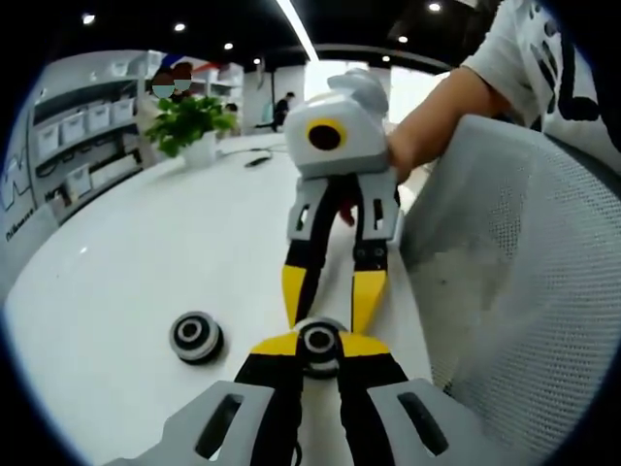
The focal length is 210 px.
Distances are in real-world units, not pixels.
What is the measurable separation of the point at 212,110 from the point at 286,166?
366 millimetres

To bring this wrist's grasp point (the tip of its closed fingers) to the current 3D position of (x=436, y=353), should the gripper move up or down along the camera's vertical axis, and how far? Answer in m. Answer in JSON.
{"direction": "down", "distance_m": 0.047}

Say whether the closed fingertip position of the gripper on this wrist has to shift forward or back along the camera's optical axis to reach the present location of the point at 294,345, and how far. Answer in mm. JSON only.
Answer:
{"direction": "back", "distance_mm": 27}

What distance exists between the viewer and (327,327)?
13.0cm

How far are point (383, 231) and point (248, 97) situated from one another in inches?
188.98

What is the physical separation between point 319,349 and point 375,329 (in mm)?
53

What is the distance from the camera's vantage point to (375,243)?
0.137 metres

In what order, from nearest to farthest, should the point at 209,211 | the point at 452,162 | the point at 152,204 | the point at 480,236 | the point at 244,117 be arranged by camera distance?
the point at 480,236 < the point at 452,162 < the point at 209,211 < the point at 152,204 < the point at 244,117

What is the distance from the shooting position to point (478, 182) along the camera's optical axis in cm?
15.9

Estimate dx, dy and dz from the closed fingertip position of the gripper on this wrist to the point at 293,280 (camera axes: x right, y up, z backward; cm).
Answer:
(-2.0, 2.8, -3.3)

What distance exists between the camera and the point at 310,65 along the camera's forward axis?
347.5cm

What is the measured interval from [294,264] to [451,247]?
16.6 centimetres

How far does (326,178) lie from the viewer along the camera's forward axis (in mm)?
175

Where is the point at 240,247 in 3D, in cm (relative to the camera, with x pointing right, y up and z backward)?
(-9.1, -1.0, -23.6)

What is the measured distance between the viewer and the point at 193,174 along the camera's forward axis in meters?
0.572

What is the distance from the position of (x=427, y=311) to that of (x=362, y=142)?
0.174 metres

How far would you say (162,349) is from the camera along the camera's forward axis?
0.376ft

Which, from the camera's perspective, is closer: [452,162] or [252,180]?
[452,162]

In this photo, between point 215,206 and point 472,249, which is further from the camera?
point 215,206

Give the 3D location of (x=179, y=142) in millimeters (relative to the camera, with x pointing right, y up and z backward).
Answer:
(-476, 339, -551)

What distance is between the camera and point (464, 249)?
171mm

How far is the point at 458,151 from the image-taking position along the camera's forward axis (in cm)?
18.1

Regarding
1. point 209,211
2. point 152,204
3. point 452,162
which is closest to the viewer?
point 452,162

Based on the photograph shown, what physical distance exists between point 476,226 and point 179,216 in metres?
0.435

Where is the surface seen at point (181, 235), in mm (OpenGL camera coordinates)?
(-197, 5, -258)

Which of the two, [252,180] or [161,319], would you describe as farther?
[252,180]

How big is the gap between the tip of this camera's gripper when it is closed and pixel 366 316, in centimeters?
3.1
